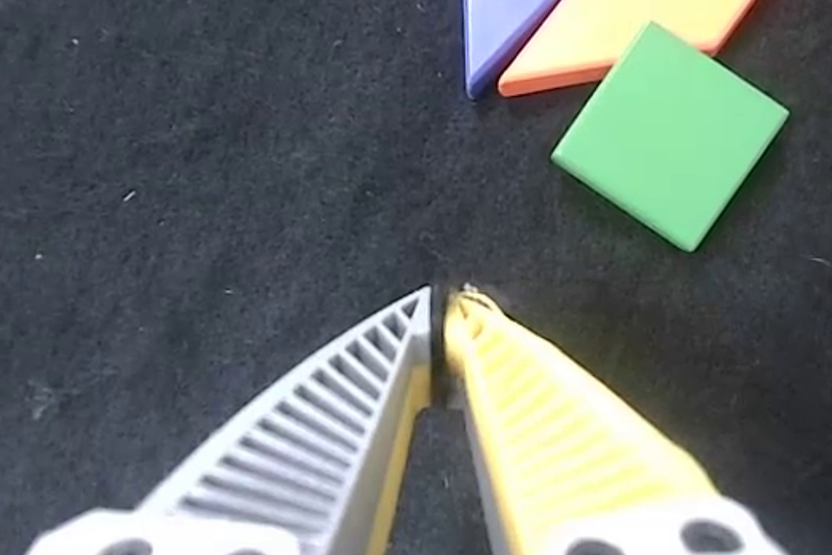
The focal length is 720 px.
The matte black cloth sits 6.6 inches from the camera.
Width-wise, the green square comes in at 1.3 inches.
The green square sits 5.8 inches from the camera.
